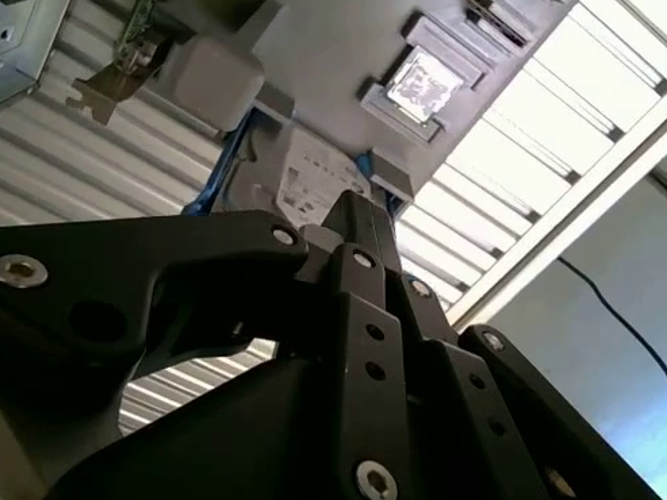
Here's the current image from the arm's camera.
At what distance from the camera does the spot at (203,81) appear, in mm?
200 mm from the camera.

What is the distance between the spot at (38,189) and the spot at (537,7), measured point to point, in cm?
roughly 35.8 cm

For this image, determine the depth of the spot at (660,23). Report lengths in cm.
About 31.9 cm.

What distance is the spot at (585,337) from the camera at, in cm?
Approximately 152.7 cm.

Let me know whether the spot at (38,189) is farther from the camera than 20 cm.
Yes

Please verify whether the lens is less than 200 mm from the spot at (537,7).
No

